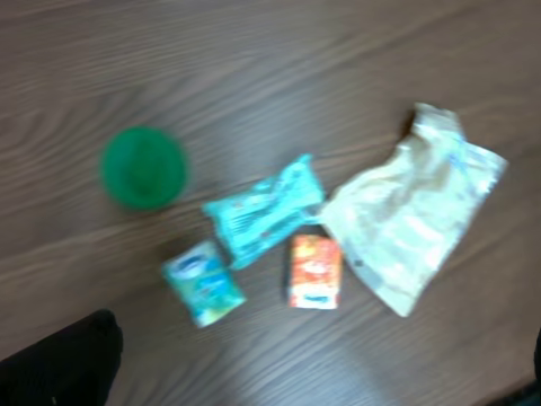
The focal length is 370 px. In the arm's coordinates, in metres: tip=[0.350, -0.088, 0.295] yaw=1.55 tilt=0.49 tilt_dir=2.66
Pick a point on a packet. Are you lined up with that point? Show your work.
Packet: at (196, 274)
Where the gripper would land: (242, 233)
Offset right in the image ~ -0.043 m
Offset up in the image ~ -0.038 m
Image right, in the arm's axes = (cos(yaw), sin(yaw)) = (cos(1.55), sin(1.55)) = (0.021, 1.000)
Image up, in the arm's axes = (-sin(yaw), cos(yaw)) = (-1.000, 0.021)
Move = offset right * image right + offset up * image up = -0.043 * (0.021, 1.000) + (-0.038) * (-1.000, 0.021) = (0.037, -0.044) m
Target = tip + move = (0.350, -0.088) + (0.037, -0.044) = (0.387, -0.132) m
Distance to move = sqrt(0.037**2 + (-0.044)**2) = 0.057 m
Lined up (within 0.02 m)? 0.057 >= 0.02, so no
